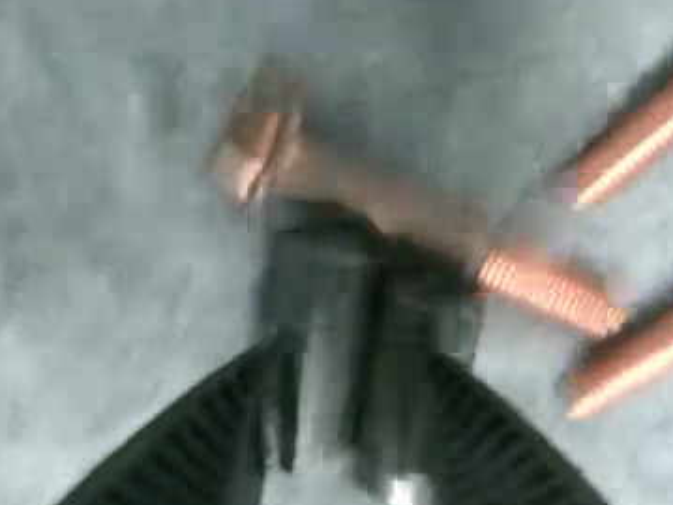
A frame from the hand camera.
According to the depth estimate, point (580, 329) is 5.7 inches from the camera.
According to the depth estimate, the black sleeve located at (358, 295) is 4.8 inches from the camera.
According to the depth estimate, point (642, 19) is 5.4 inches from the camera.
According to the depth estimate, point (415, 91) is 5.4 inches from the camera.
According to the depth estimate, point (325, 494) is 5.8 inches from the camera.
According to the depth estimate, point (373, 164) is 5.4 inches from the camera.
